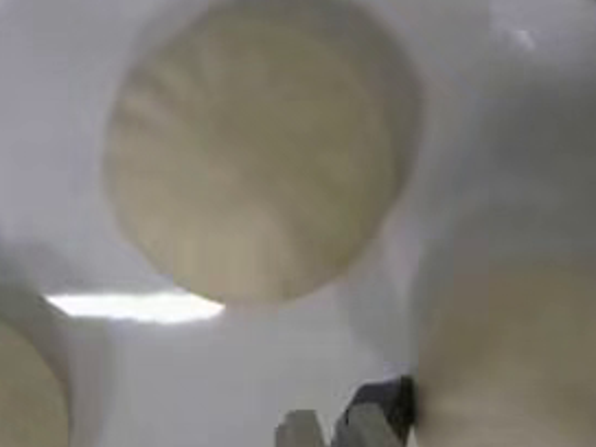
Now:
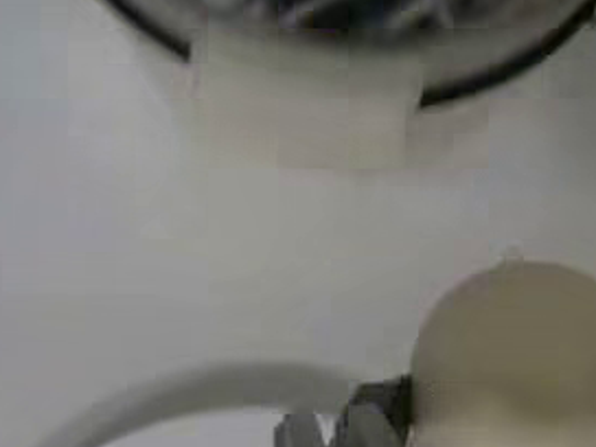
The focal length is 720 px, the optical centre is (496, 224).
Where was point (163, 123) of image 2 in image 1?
out of view
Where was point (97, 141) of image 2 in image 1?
out of view
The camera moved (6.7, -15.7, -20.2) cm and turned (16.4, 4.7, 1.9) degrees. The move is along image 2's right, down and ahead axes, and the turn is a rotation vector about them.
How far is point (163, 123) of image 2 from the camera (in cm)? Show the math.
In image 1: out of view, so can't triangulate
Depth ≈ 45.9 cm
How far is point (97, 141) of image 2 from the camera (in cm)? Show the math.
In image 1: out of view, so can't triangulate
Depth ≈ 44.8 cm
